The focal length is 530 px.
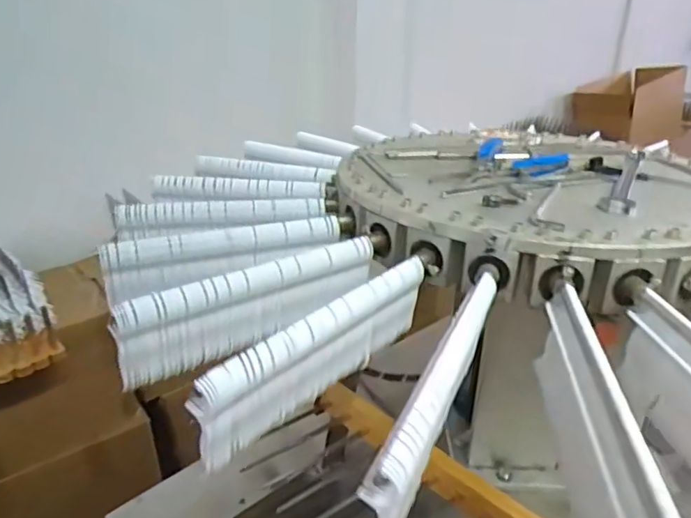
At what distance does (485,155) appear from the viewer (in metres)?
0.590

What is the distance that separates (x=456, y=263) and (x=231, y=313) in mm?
183

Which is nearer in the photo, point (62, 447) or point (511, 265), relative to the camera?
point (511, 265)

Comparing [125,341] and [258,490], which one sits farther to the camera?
[258,490]

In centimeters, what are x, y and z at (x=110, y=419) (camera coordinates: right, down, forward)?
(-56.2, 38.3, 127.0)

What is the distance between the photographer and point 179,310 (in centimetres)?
37.6

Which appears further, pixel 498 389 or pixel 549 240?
pixel 498 389

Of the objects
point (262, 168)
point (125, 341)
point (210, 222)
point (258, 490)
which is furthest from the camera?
point (262, 168)

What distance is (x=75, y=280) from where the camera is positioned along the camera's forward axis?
1.111 meters

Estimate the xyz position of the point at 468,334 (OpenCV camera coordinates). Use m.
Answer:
(0.079, 0.049, 0.341)

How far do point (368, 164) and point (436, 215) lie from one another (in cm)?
15.9

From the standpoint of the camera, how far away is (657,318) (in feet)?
1.215

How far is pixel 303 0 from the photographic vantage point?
1579 millimetres

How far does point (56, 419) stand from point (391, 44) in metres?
1.658

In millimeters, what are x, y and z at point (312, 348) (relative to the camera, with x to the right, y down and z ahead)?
(-21, 58, 341)

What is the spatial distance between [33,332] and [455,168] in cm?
87.0

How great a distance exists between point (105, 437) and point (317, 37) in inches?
51.60

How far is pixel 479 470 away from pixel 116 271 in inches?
17.68

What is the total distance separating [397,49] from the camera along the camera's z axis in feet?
6.752

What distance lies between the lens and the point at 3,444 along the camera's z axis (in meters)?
1.143

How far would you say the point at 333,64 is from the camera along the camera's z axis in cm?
183.3

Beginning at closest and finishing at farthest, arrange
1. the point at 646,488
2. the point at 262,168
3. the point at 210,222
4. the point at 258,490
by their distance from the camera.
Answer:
the point at 646,488, the point at 210,222, the point at 258,490, the point at 262,168

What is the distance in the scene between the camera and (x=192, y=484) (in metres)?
0.593
